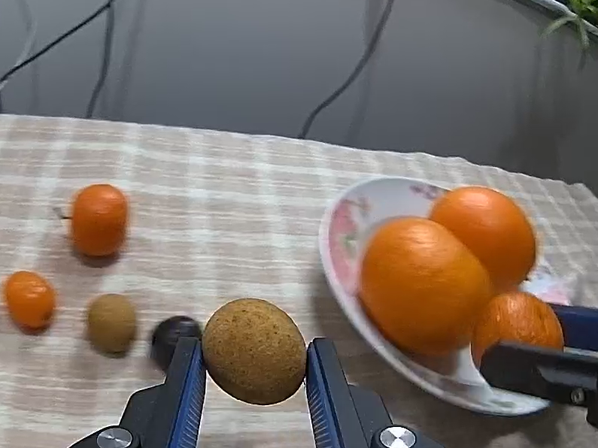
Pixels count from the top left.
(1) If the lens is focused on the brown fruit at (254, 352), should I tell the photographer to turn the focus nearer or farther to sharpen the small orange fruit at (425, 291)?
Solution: farther
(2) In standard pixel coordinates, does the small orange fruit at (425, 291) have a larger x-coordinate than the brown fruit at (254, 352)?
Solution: yes
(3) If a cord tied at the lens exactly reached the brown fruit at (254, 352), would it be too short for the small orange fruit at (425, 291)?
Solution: yes
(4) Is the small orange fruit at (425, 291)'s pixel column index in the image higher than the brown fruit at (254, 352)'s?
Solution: yes
